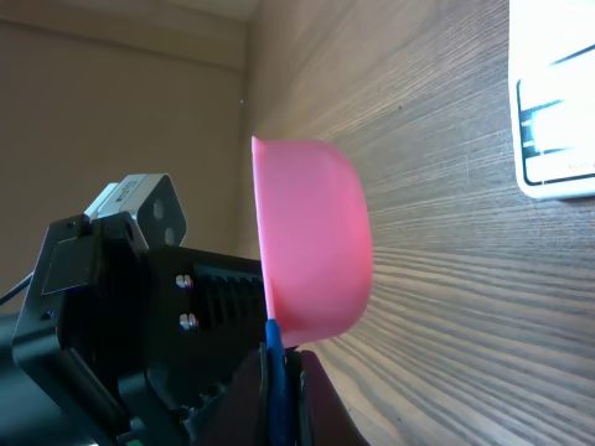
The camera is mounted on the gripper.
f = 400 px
**Find the distance between point (472, 195) and the camera. Measure in centimetres. No need to be exact. Tell me briefly.**
The z-distance from the camera to point (472, 195) is 26cm.

**Find the distance between point (377, 300) and the camera. Measure in centimetres. No need to be exact. Tell me briefly.**
The z-distance from the camera to point (377, 300) is 35cm.

**Find the distance between point (464, 156) and the camera. Measure in centimetres. No need to be exact. Tell me briefly.**
The z-distance from the camera to point (464, 156) is 27cm.

**Find the distance between point (37, 140) and the camera. Measure in centimetres. No need to be exact. Tell me briefly.**
The z-distance from the camera to point (37, 140) is 74cm.

**Find the distance between point (140, 255) and the camera. Measure in centimetres. No need to be exact. Tell me briefly.**
The z-distance from the camera to point (140, 255) is 16cm.

**Find the distance between point (466, 161) and the camera. Measure in centimetres. No need to be exact. Tell me briefly.**
The z-distance from the camera to point (466, 161) is 27cm.

**Depth estimate for point (493, 61), please. Measure in centimetres. No need to be exact. Tell me briefly.**
The estimated depth of point (493, 61) from the camera is 25cm.

